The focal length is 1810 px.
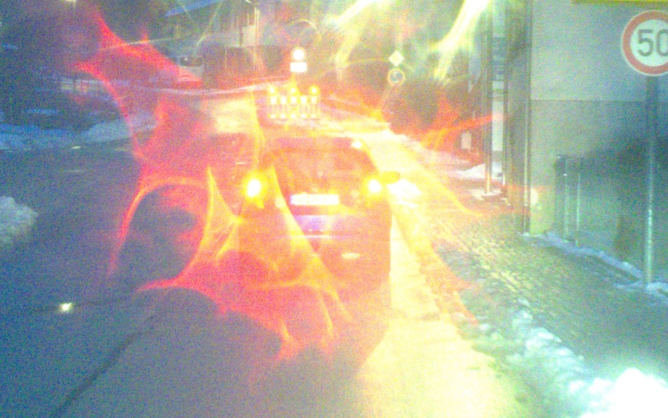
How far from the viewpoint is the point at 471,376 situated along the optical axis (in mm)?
11749

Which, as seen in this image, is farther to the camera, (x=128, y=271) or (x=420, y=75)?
(x=420, y=75)

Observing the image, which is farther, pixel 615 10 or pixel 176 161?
pixel 176 161

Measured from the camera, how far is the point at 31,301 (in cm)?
1661

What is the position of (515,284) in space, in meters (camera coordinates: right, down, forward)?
(1.72, 0.71, 17.15)

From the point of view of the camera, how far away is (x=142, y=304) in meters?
16.3

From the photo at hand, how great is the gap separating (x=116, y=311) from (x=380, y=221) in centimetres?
378

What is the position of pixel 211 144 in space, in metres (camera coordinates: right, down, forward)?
(-1.28, -0.66, 18.86)

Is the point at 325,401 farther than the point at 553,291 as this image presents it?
No

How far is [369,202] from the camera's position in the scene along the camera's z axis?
18790 mm

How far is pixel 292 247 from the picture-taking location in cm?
1893

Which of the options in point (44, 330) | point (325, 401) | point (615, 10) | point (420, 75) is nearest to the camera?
point (325, 401)

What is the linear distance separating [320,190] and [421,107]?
42.9 meters

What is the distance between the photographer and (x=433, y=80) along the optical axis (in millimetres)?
59227

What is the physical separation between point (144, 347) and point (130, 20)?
59550 mm

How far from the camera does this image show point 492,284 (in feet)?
55.3

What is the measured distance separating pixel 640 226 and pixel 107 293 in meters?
5.44

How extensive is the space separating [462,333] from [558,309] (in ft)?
3.04

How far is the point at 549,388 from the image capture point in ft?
36.0

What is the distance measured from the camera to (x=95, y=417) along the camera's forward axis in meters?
9.94

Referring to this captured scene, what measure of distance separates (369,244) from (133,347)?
19.6 ft

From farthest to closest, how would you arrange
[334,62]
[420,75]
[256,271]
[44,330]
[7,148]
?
1. [334,62]
2. [420,75]
3. [7,148]
4. [256,271]
5. [44,330]

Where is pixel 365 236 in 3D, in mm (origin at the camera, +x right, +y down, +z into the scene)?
(328, 279, 18847)
